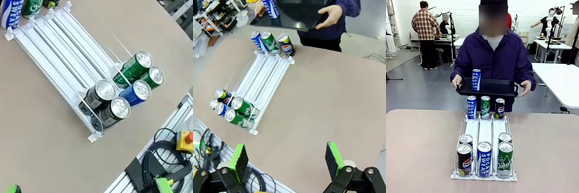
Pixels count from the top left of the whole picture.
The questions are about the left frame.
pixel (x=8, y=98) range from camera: 22 inches
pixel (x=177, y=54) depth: 36 inches
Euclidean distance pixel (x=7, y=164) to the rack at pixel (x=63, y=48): 14 inches
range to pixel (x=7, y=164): 20 inches
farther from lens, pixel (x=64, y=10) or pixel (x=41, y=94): pixel (x=64, y=10)
